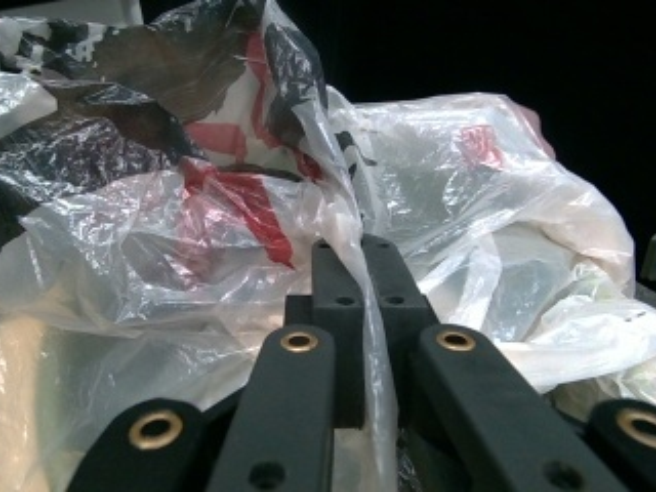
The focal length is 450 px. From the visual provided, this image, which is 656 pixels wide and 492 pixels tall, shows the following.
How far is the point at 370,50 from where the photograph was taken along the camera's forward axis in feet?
3.994

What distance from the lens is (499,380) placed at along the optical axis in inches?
2.51

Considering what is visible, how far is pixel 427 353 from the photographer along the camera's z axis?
7.1cm

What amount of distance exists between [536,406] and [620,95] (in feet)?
3.183

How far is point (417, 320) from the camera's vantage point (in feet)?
0.266

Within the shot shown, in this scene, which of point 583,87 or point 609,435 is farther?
point 583,87

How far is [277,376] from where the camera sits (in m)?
0.065

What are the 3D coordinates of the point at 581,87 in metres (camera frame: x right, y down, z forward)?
(0.486, -0.306, 0.877)

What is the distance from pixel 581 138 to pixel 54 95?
982mm

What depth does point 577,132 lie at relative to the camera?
2.994ft

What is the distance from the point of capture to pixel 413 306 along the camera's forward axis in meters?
0.081

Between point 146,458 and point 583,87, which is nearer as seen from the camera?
point 146,458

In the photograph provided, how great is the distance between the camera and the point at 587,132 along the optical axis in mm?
899

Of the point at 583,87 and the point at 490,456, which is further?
the point at 583,87

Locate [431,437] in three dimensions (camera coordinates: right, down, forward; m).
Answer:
(0.016, 0.030, 0.070)

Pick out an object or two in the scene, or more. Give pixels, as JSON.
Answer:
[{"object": "bag", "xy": [179, 236]}]

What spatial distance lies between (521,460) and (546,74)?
103.3 centimetres

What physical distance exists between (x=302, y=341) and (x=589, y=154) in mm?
1007
